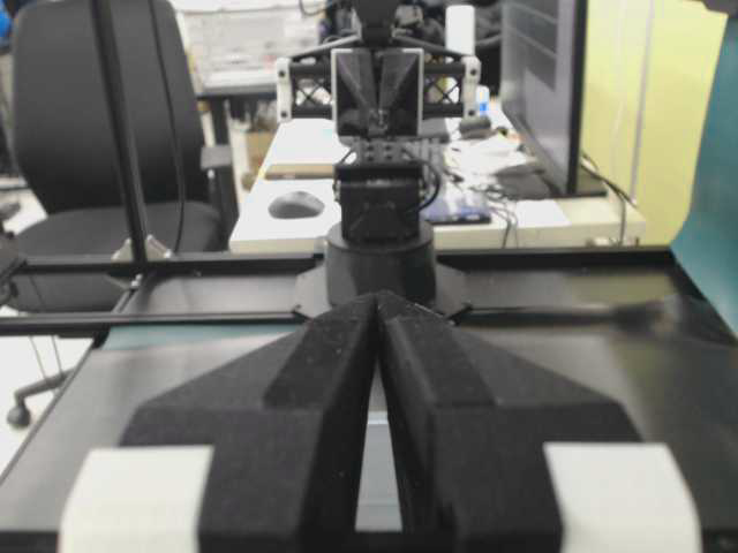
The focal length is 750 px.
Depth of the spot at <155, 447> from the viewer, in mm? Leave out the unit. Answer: 80
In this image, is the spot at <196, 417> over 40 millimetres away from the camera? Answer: Yes.
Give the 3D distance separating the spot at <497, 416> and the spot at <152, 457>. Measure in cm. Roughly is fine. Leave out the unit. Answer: 4
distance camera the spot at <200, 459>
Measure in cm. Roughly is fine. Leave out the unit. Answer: 8
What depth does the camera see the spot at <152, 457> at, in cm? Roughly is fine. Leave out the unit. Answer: 8
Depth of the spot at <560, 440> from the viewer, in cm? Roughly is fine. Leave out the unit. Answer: 8
